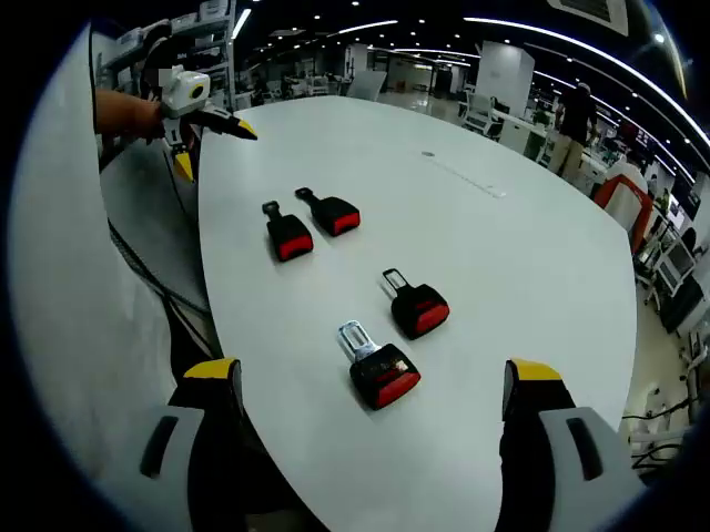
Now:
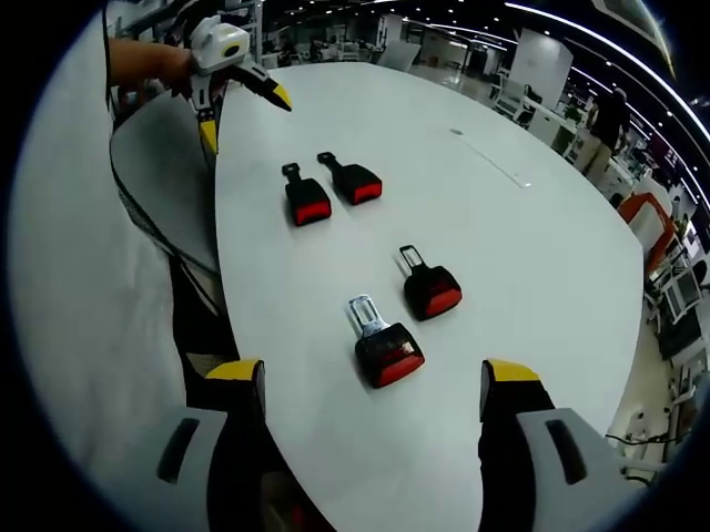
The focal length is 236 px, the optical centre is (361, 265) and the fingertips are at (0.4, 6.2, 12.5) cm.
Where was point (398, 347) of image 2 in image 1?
[392, 366]
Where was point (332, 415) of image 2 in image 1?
[332, 439]
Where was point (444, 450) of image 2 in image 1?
[451, 461]
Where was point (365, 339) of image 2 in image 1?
[359, 363]
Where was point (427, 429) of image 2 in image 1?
[432, 442]
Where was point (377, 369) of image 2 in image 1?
[374, 390]
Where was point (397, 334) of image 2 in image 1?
[390, 354]
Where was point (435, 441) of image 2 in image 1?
[442, 453]
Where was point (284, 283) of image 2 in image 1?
[274, 316]
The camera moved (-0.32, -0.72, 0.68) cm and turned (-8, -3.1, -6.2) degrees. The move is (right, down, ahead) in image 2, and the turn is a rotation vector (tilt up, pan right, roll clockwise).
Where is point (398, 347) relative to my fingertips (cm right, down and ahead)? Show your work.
In image 1: (392, 366)
Lens distortion: too large to triangulate
Estimated depth ≈ 19.5 cm
Right of the camera ≈ 3.3 cm
Down from the camera ≈ 7.2 cm
From the fingertips = (right, down, depth) - fingertips = (3.3, 7.2, 19.5) - (0.4, 6.2, 12.5) = (2.9, 1.0, 7.0) cm
Between the fingers? no
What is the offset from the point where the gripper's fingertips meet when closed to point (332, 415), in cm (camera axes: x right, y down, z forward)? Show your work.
In image 1: (332, 439)
Lens distortion: too large to triangulate
Estimated depth ≈ 17.5 cm
Right of the camera ≈ -2.6 cm
Down from the camera ≈ 13.1 cm
From the fingertips = (right, down, depth) - fingertips = (-2.6, 13.1, 17.5) - (0.4, 6.2, 12.5) = (-3.0, 6.9, 5.0) cm
Between the fingers? no
